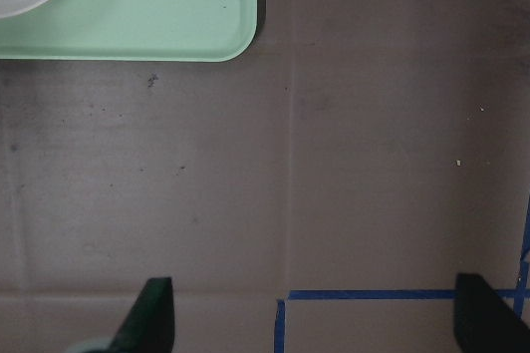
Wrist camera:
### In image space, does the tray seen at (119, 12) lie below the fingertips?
No.

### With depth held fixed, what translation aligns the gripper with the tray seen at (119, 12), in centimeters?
Left 14.7 cm and up 12.5 cm.

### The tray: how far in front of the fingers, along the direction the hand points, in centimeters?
~24.1 cm.

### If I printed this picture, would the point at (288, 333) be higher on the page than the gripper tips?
No.

